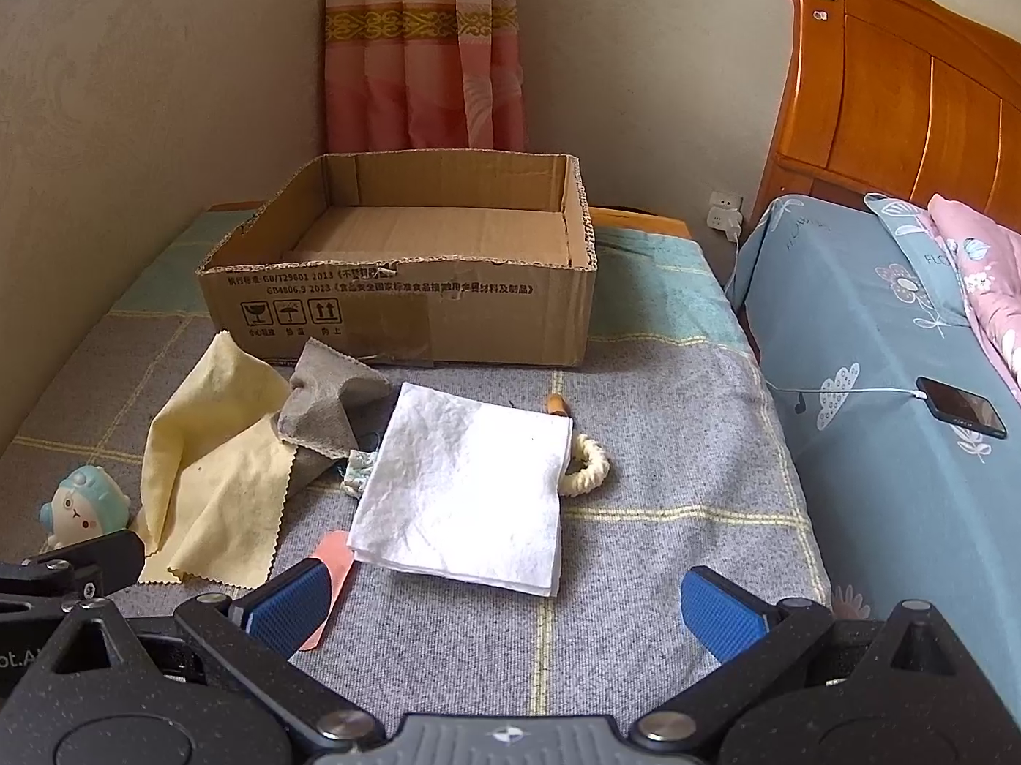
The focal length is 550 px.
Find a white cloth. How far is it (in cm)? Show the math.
Position in the image: (459, 499)
Edges: (373, 470), (558, 511)
Apparent size = √((558 − 373)² + (511 − 470)²) = 189 px
Actual size ≈ 9.0 cm
Distance = focal length × actual size ÷ apparent size = 550 × 9.0 ÷ 189 = 26.2 cm
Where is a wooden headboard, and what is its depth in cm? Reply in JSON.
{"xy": [906, 99], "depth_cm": 79.4}
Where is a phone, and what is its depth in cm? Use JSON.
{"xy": [955, 406], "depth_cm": 54.0}
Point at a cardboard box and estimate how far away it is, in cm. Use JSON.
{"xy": [475, 268], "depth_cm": 30.0}
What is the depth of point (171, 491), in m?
0.266
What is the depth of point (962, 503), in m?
0.444
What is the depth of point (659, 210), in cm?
128.3
